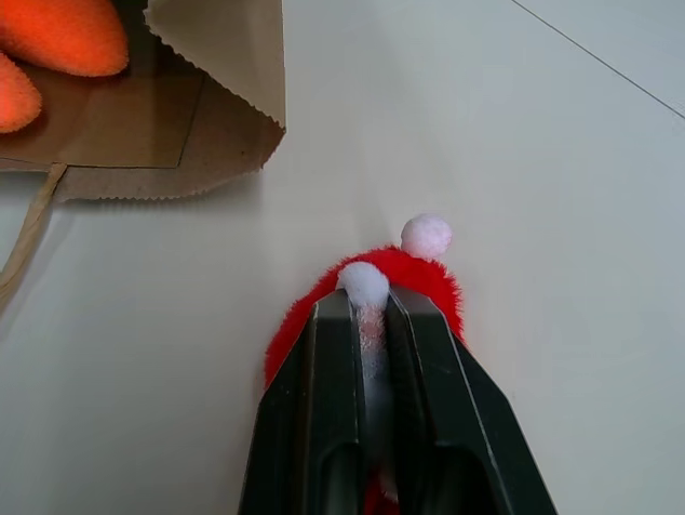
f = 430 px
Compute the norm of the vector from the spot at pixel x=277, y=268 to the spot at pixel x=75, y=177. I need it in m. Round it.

Estimated: 0.07 m.

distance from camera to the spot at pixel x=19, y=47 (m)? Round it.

Roughly 0.14 m.

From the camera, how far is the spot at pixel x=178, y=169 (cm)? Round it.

14 cm from the camera.

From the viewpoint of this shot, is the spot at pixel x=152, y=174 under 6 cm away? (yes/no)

no

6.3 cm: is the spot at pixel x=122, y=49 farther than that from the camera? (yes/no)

yes

